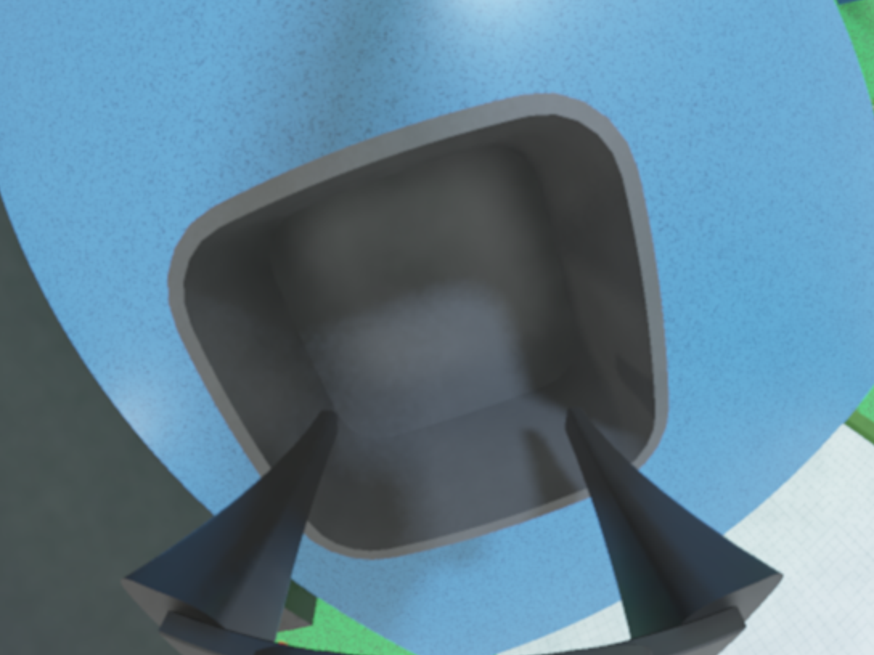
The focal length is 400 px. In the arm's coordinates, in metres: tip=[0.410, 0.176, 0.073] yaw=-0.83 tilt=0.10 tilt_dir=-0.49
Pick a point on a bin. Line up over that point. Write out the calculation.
Bin: pixel (436, 320)
Where the gripper would land: (439, 358)
Error right in the picture ≈ -0.001 m
Error up in the picture ≈ 0.018 m
Picture right, in the arm's axes = (cos(yaw), sin(yaw)) = (cos(-0.83), sin(-0.83)) = (0.675, -0.738)
Picture up, in the arm's axes = (-sin(yaw), cos(yaw)) = (0.738, 0.675)
Move = error right × picture right + error up × picture up = -0.001 × (0.675, -0.738) + 0.018 × (0.738, 0.675) = (0.013, 0.013) m
Target = tip + move = (0.410, 0.176) + (0.013, 0.013) = (0.423, 0.189) m
Length of the move = √(0.013² + 0.013²) = 0.018 m
Already lined up (within 0.02 m)? 0.018 < 0.02, so yes
